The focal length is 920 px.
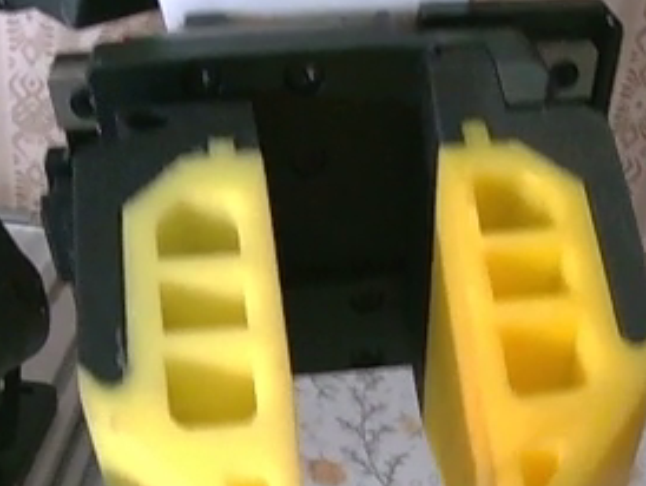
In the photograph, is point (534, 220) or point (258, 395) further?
point (534, 220)

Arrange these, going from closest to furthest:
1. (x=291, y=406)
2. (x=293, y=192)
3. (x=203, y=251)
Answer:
(x=291, y=406)
(x=203, y=251)
(x=293, y=192)

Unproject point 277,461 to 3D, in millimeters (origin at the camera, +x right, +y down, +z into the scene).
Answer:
(-5, 25, 105)

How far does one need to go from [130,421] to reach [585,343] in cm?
5.8

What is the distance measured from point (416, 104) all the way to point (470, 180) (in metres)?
0.026

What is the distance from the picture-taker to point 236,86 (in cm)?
14.6

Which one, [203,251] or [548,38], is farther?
[548,38]

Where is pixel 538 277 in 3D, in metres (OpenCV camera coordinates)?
(0.029, 0.005, 0.124)

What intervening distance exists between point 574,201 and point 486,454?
0.040 meters

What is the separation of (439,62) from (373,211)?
30 millimetres

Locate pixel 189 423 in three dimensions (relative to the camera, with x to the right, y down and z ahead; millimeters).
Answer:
(-17, 23, 117)

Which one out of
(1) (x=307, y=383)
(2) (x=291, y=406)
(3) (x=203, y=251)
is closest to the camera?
(2) (x=291, y=406)

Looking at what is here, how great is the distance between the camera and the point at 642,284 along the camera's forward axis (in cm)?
12.1

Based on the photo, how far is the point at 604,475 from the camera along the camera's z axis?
0.110 metres

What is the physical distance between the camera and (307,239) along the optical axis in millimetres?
164

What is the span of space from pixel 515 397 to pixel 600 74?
0.074 meters

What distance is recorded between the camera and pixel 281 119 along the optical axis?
150mm

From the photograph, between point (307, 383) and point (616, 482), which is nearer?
point (616, 482)

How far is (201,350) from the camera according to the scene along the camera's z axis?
4.48 inches

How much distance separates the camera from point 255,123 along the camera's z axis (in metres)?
0.150

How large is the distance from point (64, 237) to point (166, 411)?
0.067 m

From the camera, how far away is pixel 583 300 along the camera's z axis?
119mm

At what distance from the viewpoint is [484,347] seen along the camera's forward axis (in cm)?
11.4
